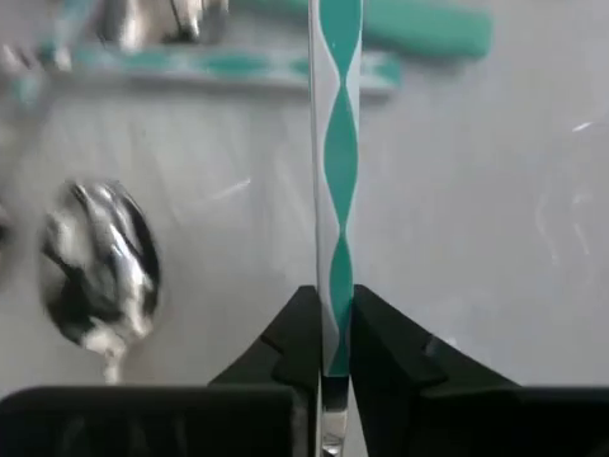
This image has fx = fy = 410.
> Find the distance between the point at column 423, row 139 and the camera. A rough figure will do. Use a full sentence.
The photo places the point at column 423, row 139 at a depth of 173 millimetres.
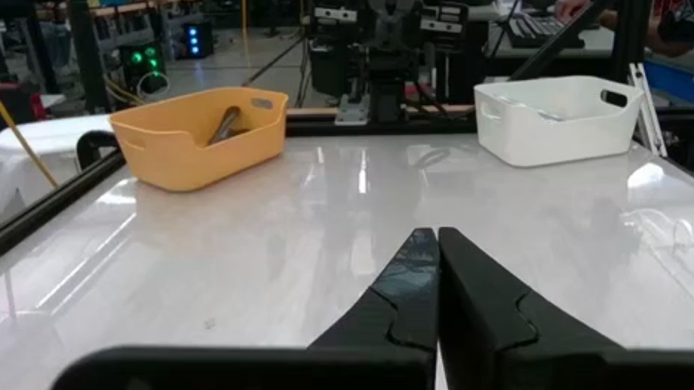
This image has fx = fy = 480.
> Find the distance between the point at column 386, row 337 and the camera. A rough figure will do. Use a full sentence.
The photo places the point at column 386, row 337 at a depth of 61 millimetres.
